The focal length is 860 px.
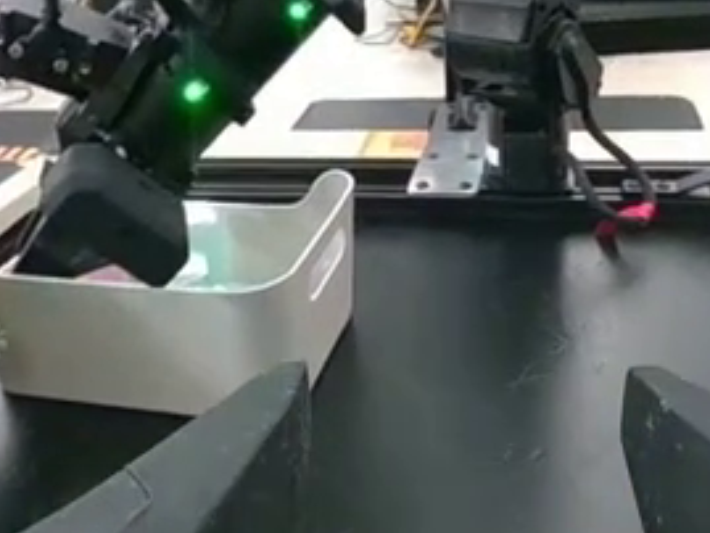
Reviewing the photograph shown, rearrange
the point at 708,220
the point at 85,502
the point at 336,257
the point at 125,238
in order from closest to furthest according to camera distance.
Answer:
1. the point at 85,502
2. the point at 125,238
3. the point at 336,257
4. the point at 708,220

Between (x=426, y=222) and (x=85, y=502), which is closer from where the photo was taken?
(x=85, y=502)

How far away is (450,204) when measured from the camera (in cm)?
59.2

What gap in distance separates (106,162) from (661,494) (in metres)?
0.291

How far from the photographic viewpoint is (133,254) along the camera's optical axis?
34.5 cm

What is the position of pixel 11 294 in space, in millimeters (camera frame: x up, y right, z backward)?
(-13, -162, -413)

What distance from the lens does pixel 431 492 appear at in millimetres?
372

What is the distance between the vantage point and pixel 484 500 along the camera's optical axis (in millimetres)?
364

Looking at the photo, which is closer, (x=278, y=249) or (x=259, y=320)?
(x=259, y=320)

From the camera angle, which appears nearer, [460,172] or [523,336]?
[523,336]

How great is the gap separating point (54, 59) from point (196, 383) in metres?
0.160

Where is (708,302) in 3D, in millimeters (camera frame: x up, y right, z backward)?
(-20, 201, -477)

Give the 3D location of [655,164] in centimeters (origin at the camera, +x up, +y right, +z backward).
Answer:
(7.2, 21.3, -59.4)

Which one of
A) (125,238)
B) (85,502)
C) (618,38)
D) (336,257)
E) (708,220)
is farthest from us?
(618,38)

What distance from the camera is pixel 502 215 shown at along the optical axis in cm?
58.4

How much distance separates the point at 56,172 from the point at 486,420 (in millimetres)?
222

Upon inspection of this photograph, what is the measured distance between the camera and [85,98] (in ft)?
1.237

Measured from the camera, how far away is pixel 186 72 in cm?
37.2

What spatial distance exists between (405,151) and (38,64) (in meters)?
0.385

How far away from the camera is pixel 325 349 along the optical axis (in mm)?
456

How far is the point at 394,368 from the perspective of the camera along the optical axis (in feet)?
1.481

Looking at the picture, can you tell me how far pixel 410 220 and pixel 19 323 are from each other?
27.2 centimetres

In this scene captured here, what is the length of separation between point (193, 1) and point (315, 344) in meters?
0.175
